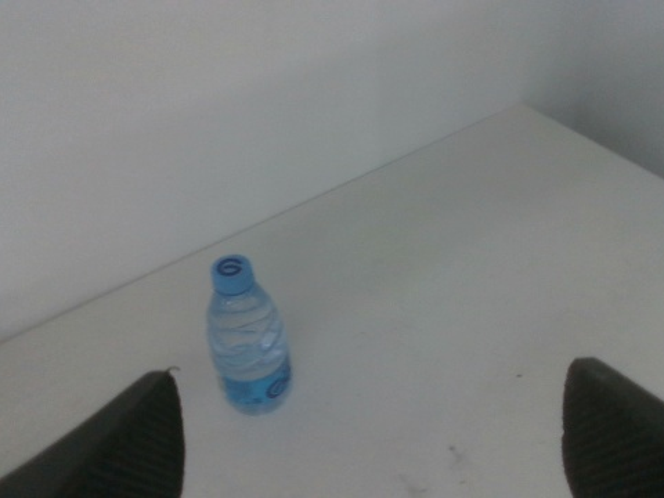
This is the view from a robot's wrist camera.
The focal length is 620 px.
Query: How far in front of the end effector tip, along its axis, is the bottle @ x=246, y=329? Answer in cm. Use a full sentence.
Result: The remaining forward travel before the fingers are even with the bottle @ x=246, y=329 is 33.7 centimeters.
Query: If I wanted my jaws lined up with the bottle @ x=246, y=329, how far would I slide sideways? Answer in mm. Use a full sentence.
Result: The horizontal offset in the image from the tool tip to the bottle @ x=246, y=329 is 87 millimeters to the left.
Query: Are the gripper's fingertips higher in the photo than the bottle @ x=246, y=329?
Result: No.
